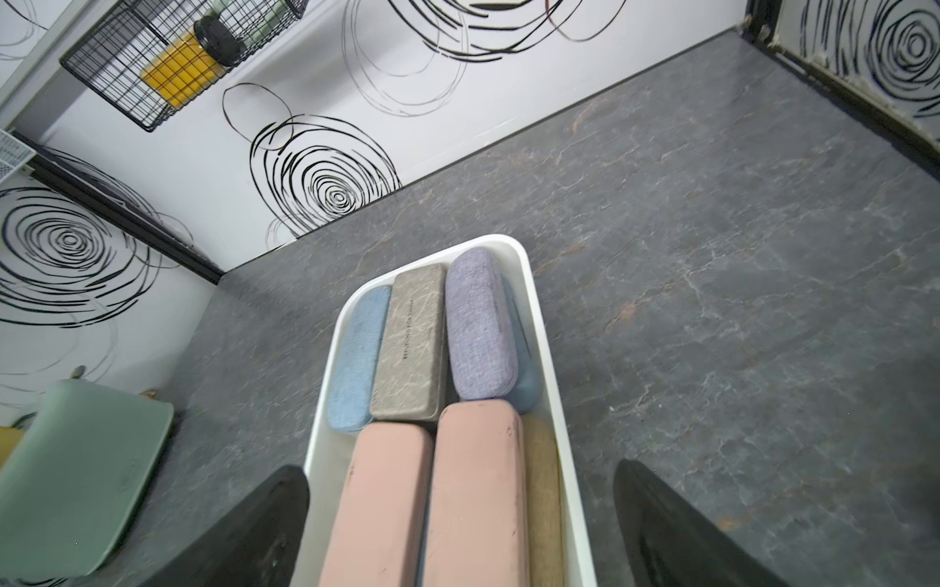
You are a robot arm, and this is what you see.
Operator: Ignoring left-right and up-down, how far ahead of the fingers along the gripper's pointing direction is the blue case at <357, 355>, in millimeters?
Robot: Estimated 225 mm.
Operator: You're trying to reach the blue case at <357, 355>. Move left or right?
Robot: For the blue case at <357, 355>, it's left.
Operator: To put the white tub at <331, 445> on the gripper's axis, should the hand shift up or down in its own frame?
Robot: Move the gripper down.
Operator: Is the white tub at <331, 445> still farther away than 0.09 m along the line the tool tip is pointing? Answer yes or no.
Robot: yes
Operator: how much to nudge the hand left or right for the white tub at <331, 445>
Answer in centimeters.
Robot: From here, 13.6 cm to the left.
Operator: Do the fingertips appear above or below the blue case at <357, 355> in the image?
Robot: The fingertips appear below the blue case at <357, 355> in the image.
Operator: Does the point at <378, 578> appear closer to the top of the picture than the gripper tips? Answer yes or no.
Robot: No.
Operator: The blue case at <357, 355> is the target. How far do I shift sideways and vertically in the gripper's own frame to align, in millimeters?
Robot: Move 113 mm to the left and 127 mm down.
